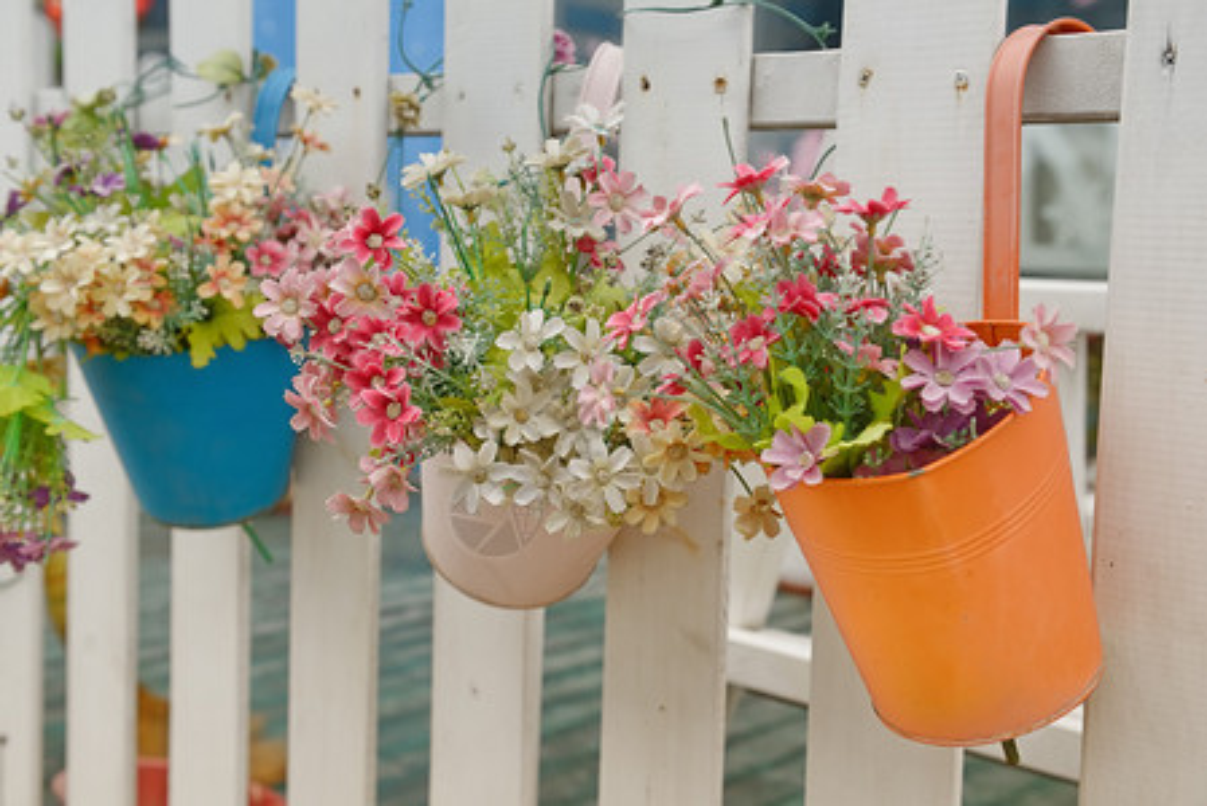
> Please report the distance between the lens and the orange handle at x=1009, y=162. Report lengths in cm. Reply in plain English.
The distance between the lens and the orange handle at x=1009, y=162 is 87.8 cm.
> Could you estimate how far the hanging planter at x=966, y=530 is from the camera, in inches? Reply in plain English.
The camera sees the hanging planter at x=966, y=530 at a depth of 31.8 in.
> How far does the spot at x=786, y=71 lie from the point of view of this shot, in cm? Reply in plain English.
Seen from the camera, the spot at x=786, y=71 lies at a depth of 101.6 cm.
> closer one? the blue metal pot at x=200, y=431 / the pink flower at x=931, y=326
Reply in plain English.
Depth-wise, of the blue metal pot at x=200, y=431 and the pink flower at x=931, y=326, the nearer is the pink flower.
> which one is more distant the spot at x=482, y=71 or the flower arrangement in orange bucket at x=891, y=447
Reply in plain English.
Depth comparison of the spot at x=482, y=71 and the flower arrangement in orange bucket at x=891, y=447: the farther is the spot at x=482, y=71.
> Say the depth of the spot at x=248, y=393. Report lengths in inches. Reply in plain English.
From the lens, the spot at x=248, y=393 is about 45.5 in away.
